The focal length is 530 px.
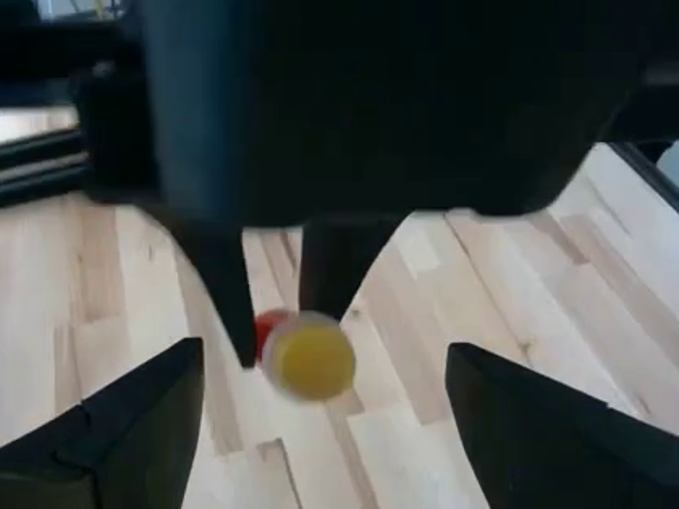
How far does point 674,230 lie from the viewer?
0.448 metres

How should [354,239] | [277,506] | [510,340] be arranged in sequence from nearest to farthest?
[354,239], [277,506], [510,340]

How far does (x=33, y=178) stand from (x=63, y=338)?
0.561 feet

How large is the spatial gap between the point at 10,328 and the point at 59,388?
0.072m

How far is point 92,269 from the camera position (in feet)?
1.340

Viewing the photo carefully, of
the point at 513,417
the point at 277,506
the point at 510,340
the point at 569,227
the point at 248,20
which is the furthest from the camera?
the point at 569,227

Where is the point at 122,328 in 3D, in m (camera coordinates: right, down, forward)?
(-0.163, 0.056, 0.375)

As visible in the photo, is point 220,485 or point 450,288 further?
point 450,288

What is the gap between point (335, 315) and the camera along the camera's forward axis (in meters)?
0.147

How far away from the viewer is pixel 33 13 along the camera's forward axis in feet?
0.344

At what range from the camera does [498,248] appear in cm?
43.3

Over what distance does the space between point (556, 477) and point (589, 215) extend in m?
0.425

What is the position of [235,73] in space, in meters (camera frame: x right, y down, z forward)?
(-0.009, -0.015, 0.043)

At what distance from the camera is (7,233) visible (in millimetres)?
429

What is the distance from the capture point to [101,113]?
0.092 metres

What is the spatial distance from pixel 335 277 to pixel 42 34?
0.085 meters

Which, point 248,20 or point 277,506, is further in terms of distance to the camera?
point 277,506

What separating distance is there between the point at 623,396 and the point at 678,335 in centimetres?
6.9

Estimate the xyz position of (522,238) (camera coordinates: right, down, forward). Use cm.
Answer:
(14.5, -1.3, 43.9)

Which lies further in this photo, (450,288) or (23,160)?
(23,160)

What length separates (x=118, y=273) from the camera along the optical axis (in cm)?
40.6

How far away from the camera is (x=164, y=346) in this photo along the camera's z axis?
1.207 feet

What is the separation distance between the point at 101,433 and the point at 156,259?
374mm
